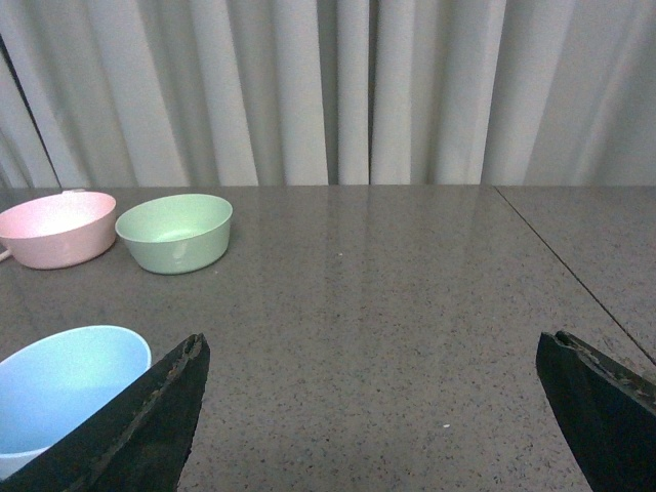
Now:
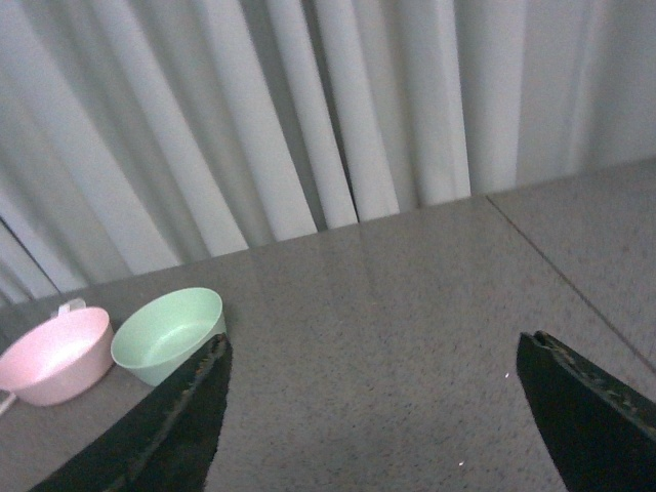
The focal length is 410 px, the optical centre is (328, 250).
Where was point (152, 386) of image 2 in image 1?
[147, 273]
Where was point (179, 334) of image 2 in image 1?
[180, 236]
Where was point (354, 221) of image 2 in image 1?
[365, 183]
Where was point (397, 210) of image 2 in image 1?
[408, 181]
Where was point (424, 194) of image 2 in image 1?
[437, 172]
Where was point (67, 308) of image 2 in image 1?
[72, 191]
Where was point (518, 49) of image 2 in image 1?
[556, 51]
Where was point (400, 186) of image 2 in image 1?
[416, 159]
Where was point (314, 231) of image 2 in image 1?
[325, 183]
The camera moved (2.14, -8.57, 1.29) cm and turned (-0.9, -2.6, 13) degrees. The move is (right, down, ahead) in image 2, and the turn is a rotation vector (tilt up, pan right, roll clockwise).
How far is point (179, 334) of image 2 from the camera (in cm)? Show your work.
Same point in image 1: (180, 236)
Lens distortion: small
With the camera's turn undone = (180, 236) rotated by (0.9, 2.6, -13) degrees = (200, 261)
Shift in y = 261 − 334 = -73 px
Pixels from centre = 261 − 250 = 11 px
Depth = (focal length × move down − pixels from centre × move ahead) / shift = (410 × (-8.57) − 11 × 1.29) / (-73) = (-3513.7 − 14.19) / (-73) = -3527.89 / (-73) = 48.3 cm
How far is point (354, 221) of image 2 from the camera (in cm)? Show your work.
Same point in image 1: (365, 183)
Lens distortion: small
With the camera's turn undone = (365, 183) rotated by (0.9, 2.6, -13) degrees = (367, 167)
Shift in y = 167 − 221 = -54 px
Pixels from centre = 167 − 250 = -83 px
Depth = (focal length × move down − pixels from centre × move ahead) / shift = (410 × (-8.57) − (-83) × 1.29) / (-54) = (-3513.7 − (-107.07)) / (-54) = -3406.63 / (-54) = 63.1 cm
